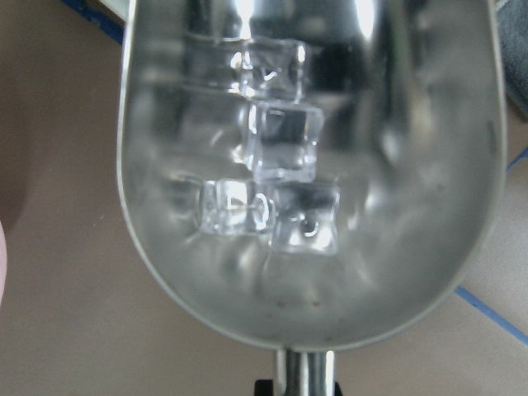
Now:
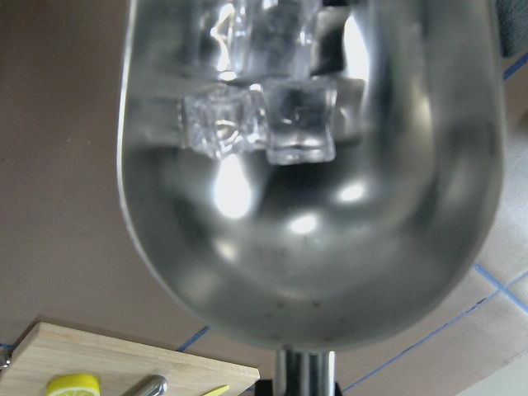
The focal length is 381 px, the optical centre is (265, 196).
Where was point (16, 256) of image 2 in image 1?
[47, 335]
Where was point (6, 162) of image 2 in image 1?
[44, 240]
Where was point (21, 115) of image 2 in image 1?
[61, 196]
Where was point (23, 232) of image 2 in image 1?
[55, 310]
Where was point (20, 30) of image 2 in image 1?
[65, 121]
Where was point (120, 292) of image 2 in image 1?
[147, 379]
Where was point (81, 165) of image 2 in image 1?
[112, 242]
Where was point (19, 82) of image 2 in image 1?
[61, 166]
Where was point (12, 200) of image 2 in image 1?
[47, 278]
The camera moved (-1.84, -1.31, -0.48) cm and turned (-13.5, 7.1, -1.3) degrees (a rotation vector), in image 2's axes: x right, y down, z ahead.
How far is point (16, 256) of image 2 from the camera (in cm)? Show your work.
Same point in image 1: (47, 335)
Lens distortion: small
Without the rotation = (47, 335) rotated by (13.5, -7.1, 1.3) degrees = (-8, 241)
Disparity in x = -8 - 16 = -24 px
Pixels from centre = -8 - 265 = -273 px
Depth = (focal length * move right - pixels from centre * move ahead) / disparity = (381 * (-1.84) - (-273) * (-0.48)) / (-24) = (-701.04 - 131.04) / (-24) = -832.08 / (-24) = 34.7 cm
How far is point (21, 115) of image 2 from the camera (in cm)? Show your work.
Same point in image 1: (61, 196)
Lens distortion: small
Without the rotation = (61, 196) rotated by (13.5, -7.1, 1.3) degrees = (-11, 95)
Disparity in x = -11 - 21 = -32 px
Pixels from centre = -11 - 265 = -276 px
Depth = (focal length * move right - pixels from centre * move ahead) / disparity = (381 * (-1.84) - (-276) * (-0.48)) / (-32) = (-701.04 - 132.48) / (-32) = -833.52 / (-32) = 26.0 cm
